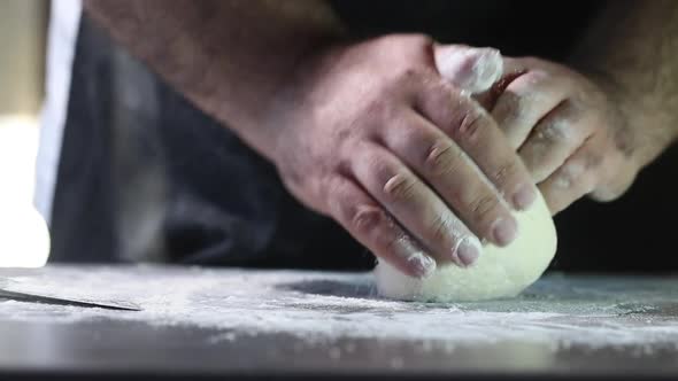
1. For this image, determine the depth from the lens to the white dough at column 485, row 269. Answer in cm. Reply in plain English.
The white dough at column 485, row 269 sits 86.7 centimeters from the camera.
